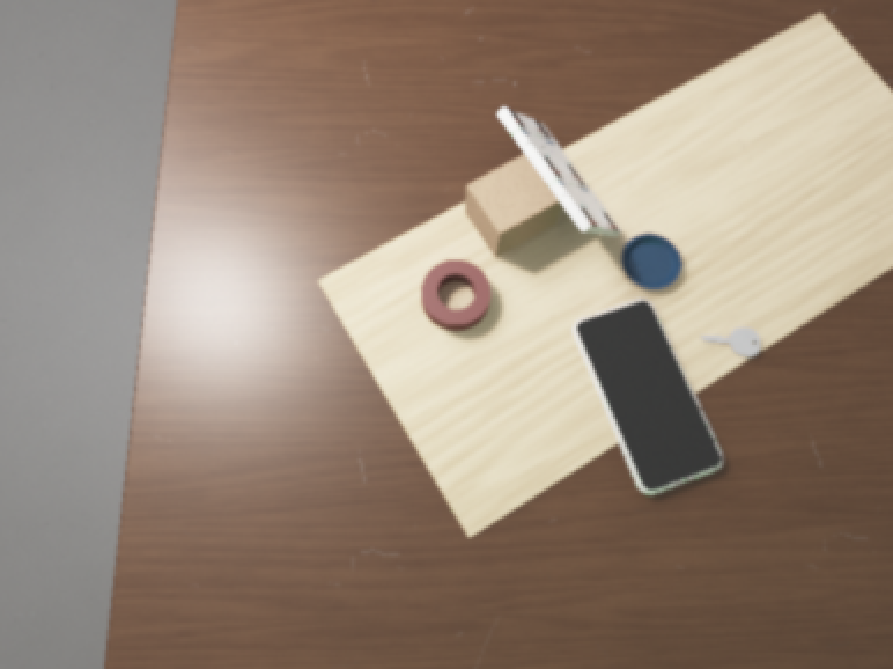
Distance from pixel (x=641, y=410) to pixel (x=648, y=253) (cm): 14 centimetres
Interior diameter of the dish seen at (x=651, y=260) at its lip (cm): 5 centimetres
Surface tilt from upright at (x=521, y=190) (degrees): 90°
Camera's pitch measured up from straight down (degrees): 18°
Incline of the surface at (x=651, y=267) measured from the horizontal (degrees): 1°
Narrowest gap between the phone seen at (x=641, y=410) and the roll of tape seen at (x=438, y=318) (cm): 7 centimetres
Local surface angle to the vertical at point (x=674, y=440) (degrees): 90°
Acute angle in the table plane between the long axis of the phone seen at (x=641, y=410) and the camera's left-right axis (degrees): 71°
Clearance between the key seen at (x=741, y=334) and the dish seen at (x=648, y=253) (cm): 5 centimetres
